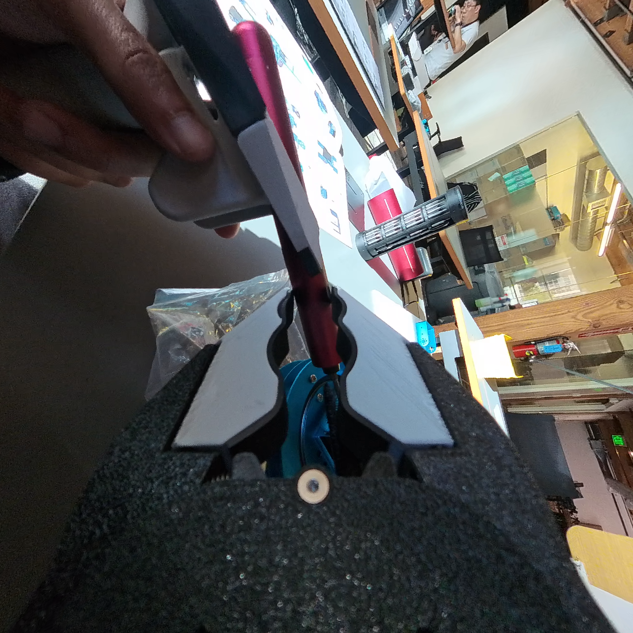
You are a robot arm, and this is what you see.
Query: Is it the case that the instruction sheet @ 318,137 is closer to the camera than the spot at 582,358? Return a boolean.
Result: True
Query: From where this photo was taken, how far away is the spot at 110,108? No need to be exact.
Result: 11 centimetres
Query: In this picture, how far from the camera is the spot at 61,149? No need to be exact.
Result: 11 centimetres
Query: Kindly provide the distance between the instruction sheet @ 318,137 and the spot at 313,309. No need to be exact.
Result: 44 centimetres
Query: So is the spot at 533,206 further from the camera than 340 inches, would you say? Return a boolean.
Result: False
